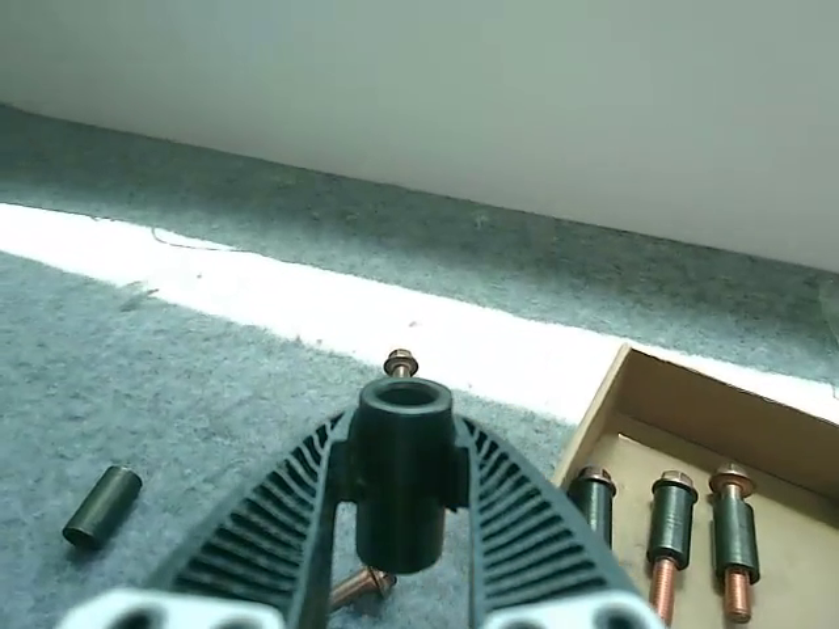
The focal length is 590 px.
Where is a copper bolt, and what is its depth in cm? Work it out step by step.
Location: (400, 366)
Edge pixels: (384, 362), (417, 362)
Span in the image = 417 - 384 = 33 px
Actual span: about 1.9 cm
Depth = focal length * actual span / span in the image = 590 * 1.9 / 33 = 34.0 cm
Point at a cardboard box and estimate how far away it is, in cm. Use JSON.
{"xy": [660, 416], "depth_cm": 32.5}
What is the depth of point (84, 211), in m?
0.478
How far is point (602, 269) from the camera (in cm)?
44.9
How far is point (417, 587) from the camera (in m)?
0.258
